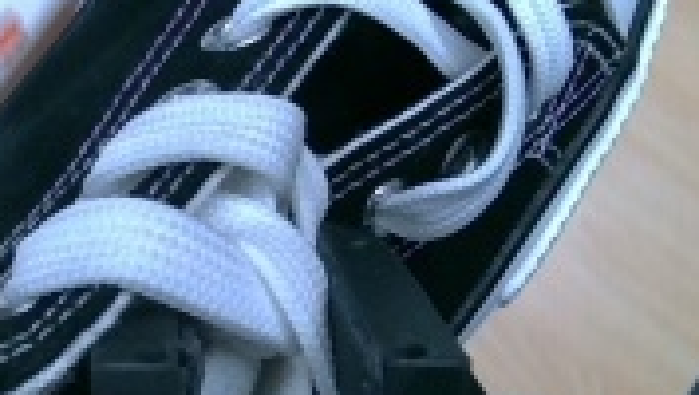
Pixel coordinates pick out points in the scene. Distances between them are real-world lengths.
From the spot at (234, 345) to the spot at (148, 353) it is 1.7 cm.
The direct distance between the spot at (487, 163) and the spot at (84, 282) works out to 6.0 cm.
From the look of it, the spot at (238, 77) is 10.8 cm from the camera.
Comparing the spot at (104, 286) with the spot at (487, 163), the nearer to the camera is the spot at (104, 286).
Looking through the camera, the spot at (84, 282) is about 8.4 cm away.
